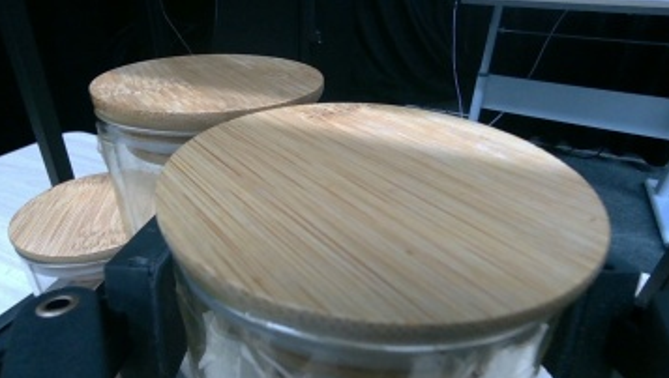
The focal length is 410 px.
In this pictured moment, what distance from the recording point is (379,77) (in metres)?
2.062

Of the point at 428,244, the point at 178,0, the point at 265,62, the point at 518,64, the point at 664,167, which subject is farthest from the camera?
the point at 664,167

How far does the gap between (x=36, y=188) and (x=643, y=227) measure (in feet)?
5.962

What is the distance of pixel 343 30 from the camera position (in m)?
1.601

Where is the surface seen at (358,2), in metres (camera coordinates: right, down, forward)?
(0.112, -0.876, 1.919)

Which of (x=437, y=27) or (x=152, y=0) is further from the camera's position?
(x=437, y=27)

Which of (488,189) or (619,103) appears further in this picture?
(619,103)

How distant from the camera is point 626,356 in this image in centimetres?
7.0

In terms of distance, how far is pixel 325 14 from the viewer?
1.505m

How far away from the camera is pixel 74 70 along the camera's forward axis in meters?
1.261

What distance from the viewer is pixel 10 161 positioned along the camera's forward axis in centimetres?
42.2

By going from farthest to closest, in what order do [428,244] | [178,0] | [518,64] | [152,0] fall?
[518,64] > [178,0] > [152,0] > [428,244]

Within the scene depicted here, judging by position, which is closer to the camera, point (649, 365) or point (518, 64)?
point (649, 365)

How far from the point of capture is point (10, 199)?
0.359 m

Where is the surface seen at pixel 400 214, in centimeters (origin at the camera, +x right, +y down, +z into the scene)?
(1.1, 0.4, 6.7)

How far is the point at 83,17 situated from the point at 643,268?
1.953 metres

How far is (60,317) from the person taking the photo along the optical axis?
0.058 metres

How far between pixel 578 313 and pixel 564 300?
0.024m

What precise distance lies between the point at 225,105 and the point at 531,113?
1867 mm

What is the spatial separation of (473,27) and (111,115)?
6.220ft

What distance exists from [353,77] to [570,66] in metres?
0.960

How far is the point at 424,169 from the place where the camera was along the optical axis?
8.0 centimetres

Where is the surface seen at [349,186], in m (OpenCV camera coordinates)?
(0.003, 0.000, 0.073)
